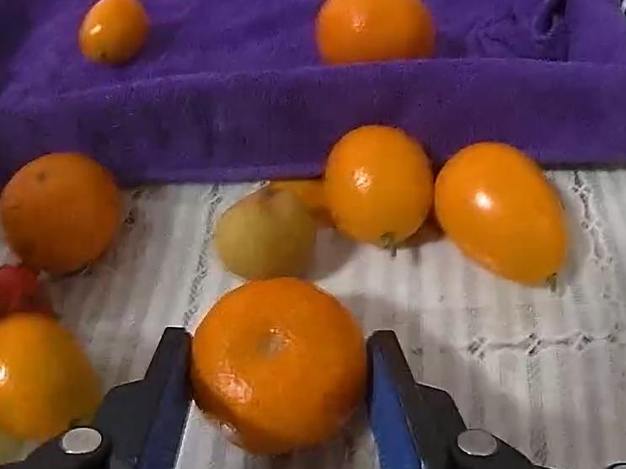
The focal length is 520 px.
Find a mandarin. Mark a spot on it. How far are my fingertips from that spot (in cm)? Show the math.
Where the fingertips would meet: at (284, 354), depth ≈ 12.9 cm
Mandarin: at (278, 363), depth ≈ 10.0 cm
Forward = object depth - fingertip depth = 10.0 - 12.9 = -2.9 cm
Right of the fingertips ≈ -0.1 cm
Down from the fingertips ≈ -0.6 cm
Straight-line distance = √(forward² + right² + down²) = √((-2.9)² + (-0.1)² + (-0.6)²) = 3.0 cm
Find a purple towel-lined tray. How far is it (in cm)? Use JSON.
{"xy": [270, 119], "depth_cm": 15.5}
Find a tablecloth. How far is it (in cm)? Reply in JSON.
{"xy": [607, 329], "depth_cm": 11.7}
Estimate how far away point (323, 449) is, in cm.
11.4
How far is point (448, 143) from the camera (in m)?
0.150
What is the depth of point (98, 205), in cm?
15.3
